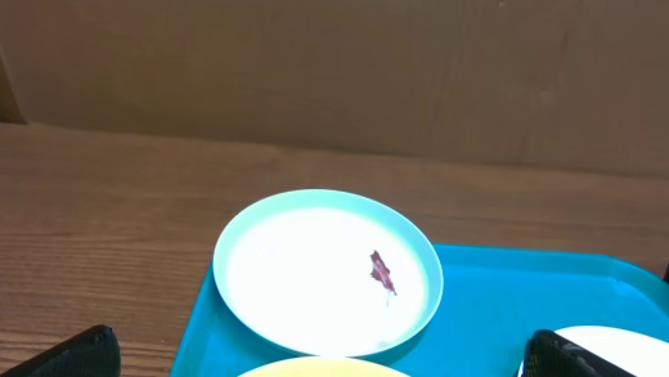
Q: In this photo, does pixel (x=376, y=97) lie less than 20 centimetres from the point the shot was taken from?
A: No
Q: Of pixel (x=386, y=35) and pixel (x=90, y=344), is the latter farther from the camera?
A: No
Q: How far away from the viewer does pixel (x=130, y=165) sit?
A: 51.4 centimetres
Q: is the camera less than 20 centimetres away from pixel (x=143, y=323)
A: No
